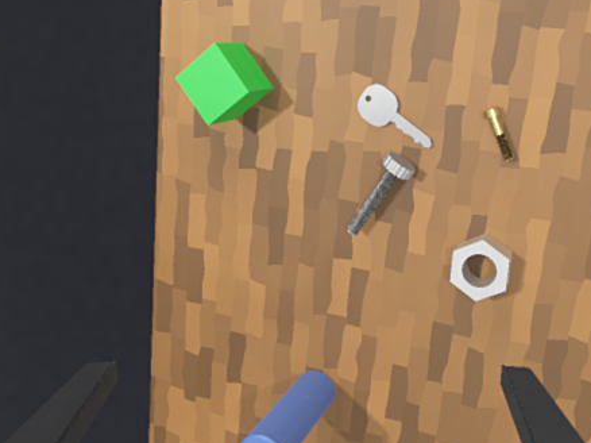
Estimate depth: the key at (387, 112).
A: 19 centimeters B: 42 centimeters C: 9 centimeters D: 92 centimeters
B

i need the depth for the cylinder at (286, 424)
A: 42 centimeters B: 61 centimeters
A

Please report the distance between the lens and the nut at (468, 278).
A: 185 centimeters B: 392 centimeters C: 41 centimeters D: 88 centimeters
C

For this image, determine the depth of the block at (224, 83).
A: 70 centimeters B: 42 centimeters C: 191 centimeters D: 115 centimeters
B

